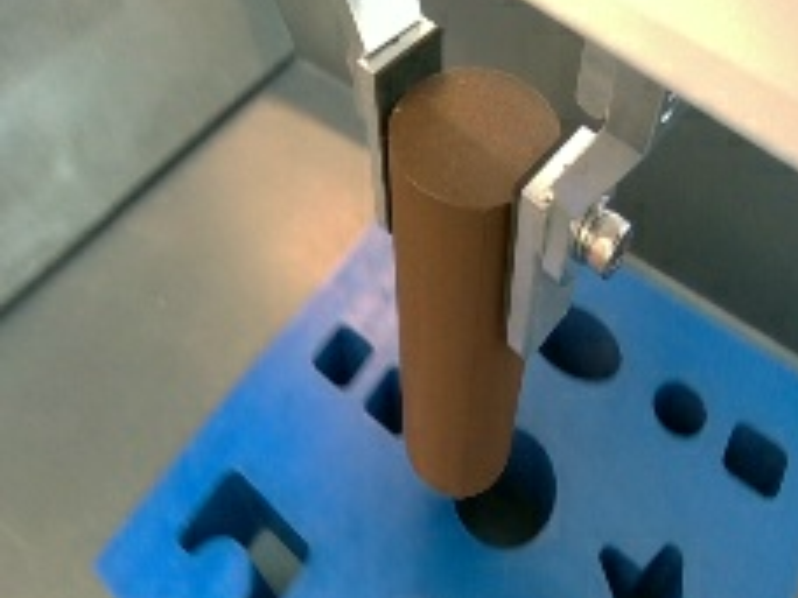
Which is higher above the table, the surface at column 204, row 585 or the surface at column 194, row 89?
surface at column 204, row 585

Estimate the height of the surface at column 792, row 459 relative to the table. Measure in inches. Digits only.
2.0

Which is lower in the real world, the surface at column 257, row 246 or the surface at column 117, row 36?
surface at column 257, row 246

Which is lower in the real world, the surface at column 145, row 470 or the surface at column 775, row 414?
surface at column 145, row 470

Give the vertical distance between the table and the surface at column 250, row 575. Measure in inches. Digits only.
2.0

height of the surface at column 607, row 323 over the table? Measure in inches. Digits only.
2.0

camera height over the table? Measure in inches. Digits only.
10.1

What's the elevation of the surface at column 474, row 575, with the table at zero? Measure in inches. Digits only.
2.0

